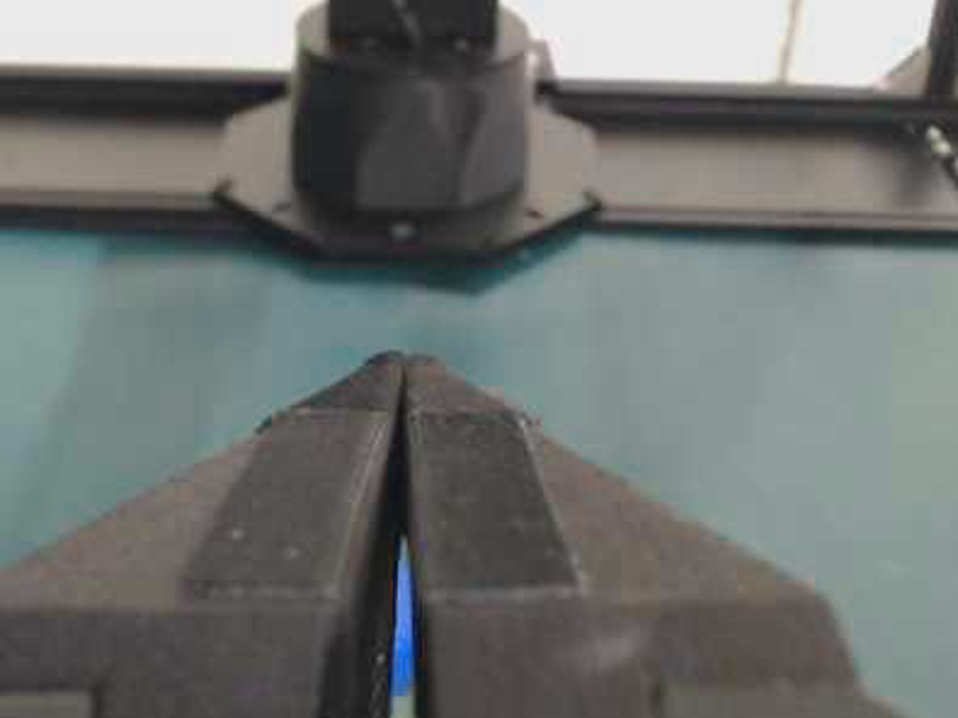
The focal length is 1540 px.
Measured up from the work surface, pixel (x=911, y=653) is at 0 cm.
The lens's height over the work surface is 36 cm.
